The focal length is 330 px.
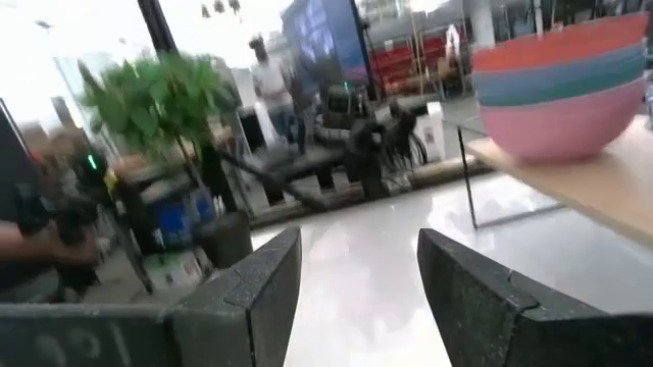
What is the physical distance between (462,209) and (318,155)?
0.661 metres

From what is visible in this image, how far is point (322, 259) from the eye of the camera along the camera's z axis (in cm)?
62.8

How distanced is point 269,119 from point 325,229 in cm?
141.2

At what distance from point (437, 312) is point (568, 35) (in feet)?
1.120

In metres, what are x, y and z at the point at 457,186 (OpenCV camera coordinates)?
(0.313, 0.002, 0.798)

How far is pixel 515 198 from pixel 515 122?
351 mm

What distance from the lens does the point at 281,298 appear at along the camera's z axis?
0.078 m

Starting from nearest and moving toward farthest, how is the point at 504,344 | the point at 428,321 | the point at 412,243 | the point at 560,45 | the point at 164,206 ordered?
the point at 504,344 → the point at 560,45 → the point at 428,321 → the point at 412,243 → the point at 164,206

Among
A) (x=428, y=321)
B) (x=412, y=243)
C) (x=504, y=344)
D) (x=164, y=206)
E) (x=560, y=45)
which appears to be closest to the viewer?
(x=504, y=344)

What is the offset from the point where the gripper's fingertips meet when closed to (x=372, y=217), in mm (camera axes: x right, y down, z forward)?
(91, 56, 646)

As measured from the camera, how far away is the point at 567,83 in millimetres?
314

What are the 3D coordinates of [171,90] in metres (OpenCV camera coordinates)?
(-0.261, -0.158, 0.547)

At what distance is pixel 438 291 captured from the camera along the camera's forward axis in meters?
0.088

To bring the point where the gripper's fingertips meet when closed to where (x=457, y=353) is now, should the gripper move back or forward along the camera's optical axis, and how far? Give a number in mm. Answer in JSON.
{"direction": "back", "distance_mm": 30}

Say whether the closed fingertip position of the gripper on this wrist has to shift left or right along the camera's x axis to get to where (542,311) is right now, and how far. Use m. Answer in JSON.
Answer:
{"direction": "right", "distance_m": 0.027}

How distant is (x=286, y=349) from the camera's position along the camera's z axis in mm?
86

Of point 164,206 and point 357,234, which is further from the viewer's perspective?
point 164,206

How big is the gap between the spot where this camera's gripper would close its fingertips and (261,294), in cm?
5.0

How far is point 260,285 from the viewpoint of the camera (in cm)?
6.7

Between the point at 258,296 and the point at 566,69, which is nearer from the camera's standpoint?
the point at 258,296

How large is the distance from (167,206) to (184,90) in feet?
1.444

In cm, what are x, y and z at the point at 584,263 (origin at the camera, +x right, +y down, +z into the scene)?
(33.8, 10.4, 43.1)

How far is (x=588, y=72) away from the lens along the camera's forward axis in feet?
1.008

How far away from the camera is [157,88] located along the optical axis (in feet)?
1.753

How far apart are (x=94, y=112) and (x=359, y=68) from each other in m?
0.919

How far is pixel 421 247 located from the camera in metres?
0.100

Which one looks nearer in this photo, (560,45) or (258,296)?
(258,296)
